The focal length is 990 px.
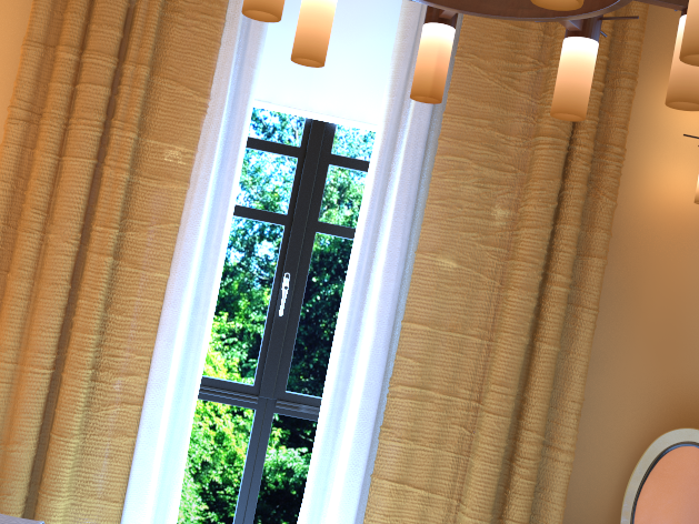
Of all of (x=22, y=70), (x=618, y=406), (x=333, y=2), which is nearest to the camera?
(x=333, y=2)

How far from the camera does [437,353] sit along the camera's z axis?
395cm

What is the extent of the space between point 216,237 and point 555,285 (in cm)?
134

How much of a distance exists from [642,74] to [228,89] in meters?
1.76

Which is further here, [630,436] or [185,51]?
[630,436]

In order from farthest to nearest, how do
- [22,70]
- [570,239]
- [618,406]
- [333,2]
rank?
[618,406] → [570,239] → [22,70] → [333,2]

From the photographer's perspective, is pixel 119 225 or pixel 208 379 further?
pixel 208 379

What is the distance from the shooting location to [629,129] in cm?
422

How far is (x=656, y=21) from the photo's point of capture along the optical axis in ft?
13.9

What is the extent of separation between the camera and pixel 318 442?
392cm

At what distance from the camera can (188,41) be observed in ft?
12.4

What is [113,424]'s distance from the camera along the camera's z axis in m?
3.75

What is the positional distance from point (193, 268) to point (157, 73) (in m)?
0.77

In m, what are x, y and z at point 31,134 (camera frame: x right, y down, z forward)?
(-1.22, -0.49, 3.70)

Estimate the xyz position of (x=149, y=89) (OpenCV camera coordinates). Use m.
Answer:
(-0.78, -0.67, 3.77)

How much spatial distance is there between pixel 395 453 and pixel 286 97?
61.4 inches

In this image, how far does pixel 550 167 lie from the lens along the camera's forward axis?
3.93 meters

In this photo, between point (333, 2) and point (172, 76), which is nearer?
point (333, 2)

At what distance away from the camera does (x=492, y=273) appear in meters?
3.98

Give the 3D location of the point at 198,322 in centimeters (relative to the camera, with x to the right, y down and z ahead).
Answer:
(-59, 24, 385)

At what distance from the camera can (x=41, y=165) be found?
3630 millimetres

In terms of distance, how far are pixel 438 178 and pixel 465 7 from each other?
1515 millimetres

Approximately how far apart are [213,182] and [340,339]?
0.80 meters
